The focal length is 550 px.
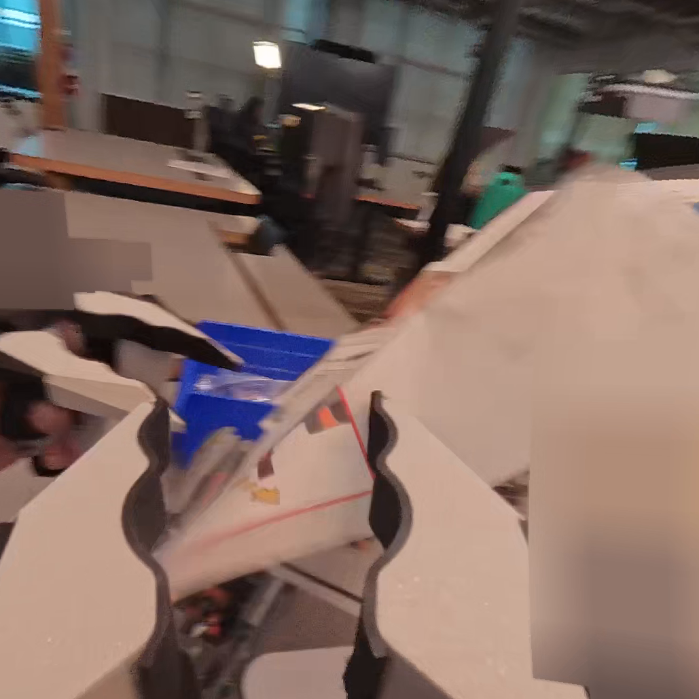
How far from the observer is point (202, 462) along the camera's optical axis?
1.483ft

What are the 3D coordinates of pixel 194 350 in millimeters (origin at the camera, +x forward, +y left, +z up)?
(296, 87, -6)

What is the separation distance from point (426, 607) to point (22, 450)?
304 mm

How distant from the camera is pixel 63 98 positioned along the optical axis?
4395 millimetres

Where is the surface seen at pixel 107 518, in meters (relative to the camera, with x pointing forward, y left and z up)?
(0.082, 0.040, -0.029)

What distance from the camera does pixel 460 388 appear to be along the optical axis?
16.6cm

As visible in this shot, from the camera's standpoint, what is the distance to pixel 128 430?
10.8 cm

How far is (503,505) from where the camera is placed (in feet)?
0.318

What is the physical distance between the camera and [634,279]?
0.584 feet

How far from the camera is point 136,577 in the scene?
0.071 metres

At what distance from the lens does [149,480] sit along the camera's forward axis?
9.3 cm

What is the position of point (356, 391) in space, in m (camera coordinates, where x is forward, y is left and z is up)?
(0.171, -0.001, -0.016)

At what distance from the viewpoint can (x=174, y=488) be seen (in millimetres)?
450
